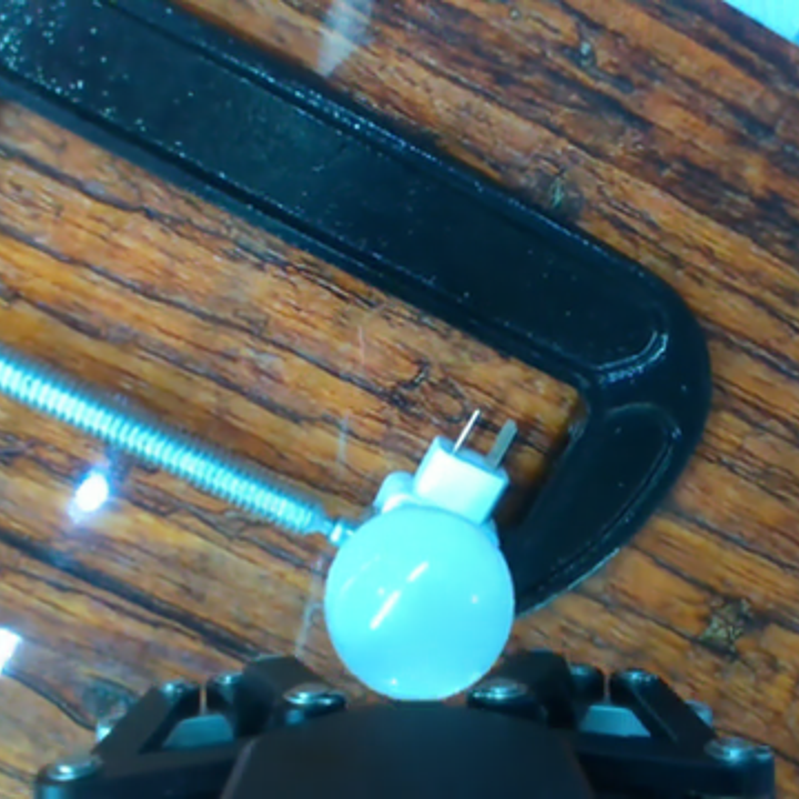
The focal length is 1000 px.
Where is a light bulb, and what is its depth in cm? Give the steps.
Position in the image: (416, 580)
Opposite edges: (325, 603), (513, 603)
Apparent size = 513 - 325 = 188 px
Real size ≈ 4.8 cm
Distance = focal length * real size / apparent size = 1000 * 4.8 / 188 = 25.5 cm
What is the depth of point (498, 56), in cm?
30.3
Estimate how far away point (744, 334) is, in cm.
33.8
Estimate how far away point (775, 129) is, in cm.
31.4
